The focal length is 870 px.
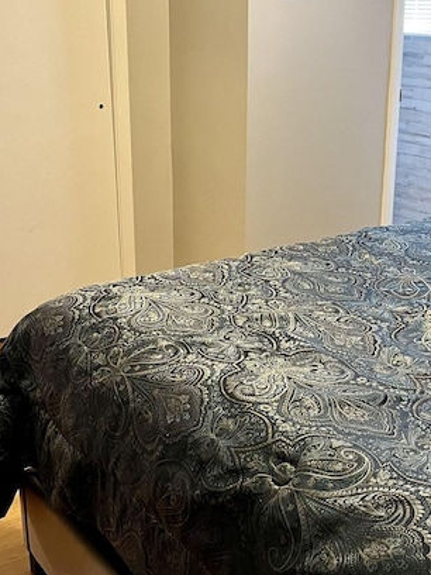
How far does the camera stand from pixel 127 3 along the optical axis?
3393mm

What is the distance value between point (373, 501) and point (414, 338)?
0.53m

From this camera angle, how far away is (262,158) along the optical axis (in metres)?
3.27

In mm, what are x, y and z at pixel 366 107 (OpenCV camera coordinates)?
(598, -712, 3454)

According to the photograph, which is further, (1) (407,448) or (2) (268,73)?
(2) (268,73)

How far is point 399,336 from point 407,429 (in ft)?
1.14

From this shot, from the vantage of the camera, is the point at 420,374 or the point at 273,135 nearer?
the point at 420,374

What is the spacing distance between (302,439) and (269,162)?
215cm

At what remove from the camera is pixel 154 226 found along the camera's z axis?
375cm

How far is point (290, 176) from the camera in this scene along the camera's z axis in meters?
3.37

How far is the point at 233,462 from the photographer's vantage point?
49.7 inches

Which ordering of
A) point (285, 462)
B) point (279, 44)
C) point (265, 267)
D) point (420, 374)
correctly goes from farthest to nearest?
point (279, 44) → point (265, 267) → point (420, 374) → point (285, 462)

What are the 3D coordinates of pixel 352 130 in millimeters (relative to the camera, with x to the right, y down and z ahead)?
(543, -623, 3455)

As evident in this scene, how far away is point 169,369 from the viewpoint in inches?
58.1

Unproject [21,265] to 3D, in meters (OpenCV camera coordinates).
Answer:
(-0.77, -0.09, 3.44)

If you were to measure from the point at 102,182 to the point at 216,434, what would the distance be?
2.36 meters

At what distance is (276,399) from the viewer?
1.35 metres

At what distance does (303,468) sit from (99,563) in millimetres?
667

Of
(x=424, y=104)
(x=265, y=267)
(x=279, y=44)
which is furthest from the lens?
(x=424, y=104)

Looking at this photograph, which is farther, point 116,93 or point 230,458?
point 116,93

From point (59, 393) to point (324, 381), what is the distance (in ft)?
1.80

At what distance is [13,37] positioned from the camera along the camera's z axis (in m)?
3.18

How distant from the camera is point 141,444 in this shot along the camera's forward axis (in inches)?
56.2
